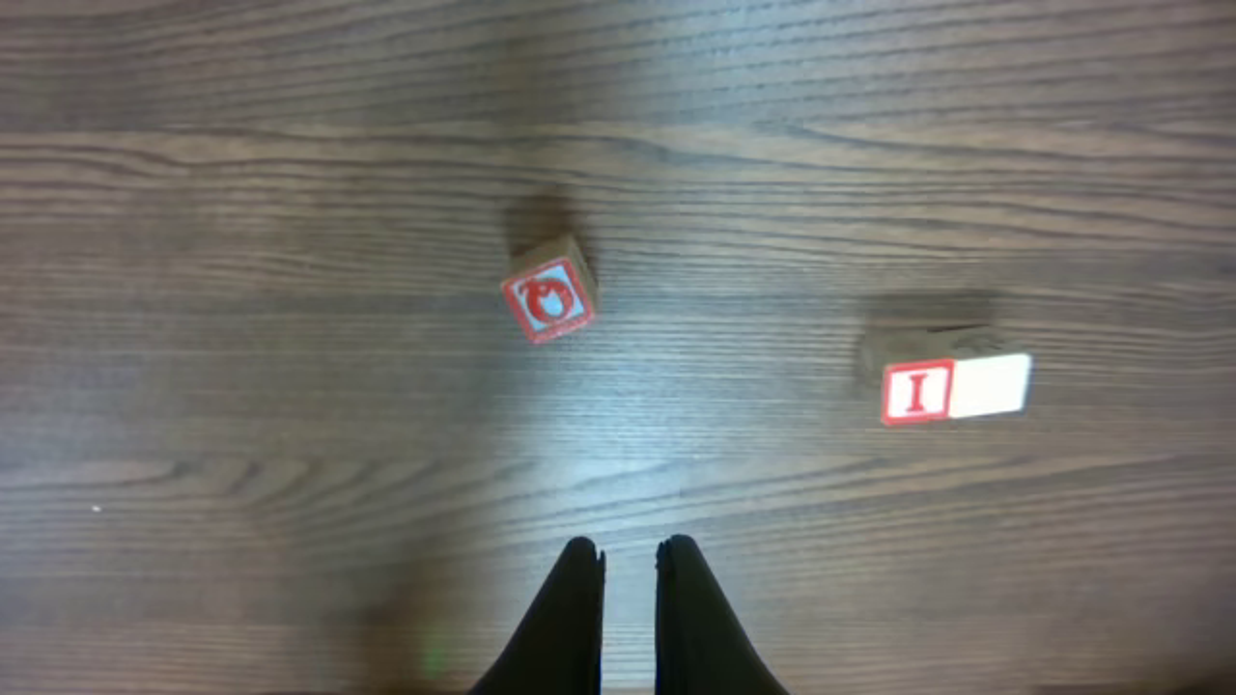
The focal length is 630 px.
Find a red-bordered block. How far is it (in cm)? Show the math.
Pixel: (916, 383)
Edge pixels: (883, 395), (950, 389)
Apparent size = √((950 - 883)² + (395 - 389)²) = 67 px
Real size ≈ 2.9 cm
Depth = focal length × real size / apparent size = 630 × 2.9 / 67 = 27.3 cm
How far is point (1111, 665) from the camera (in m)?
0.398
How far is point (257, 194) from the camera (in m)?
0.258
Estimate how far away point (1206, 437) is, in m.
0.319
